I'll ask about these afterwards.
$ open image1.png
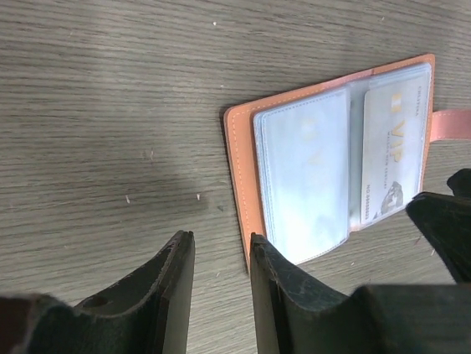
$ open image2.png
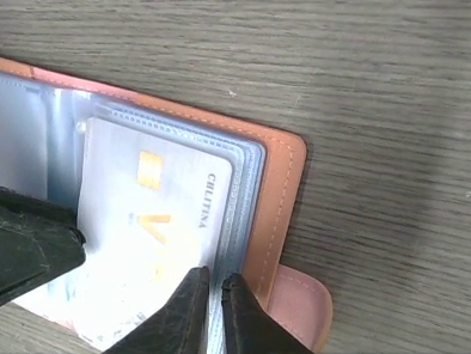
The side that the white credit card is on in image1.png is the right.
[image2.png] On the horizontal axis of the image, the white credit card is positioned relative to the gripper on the left.
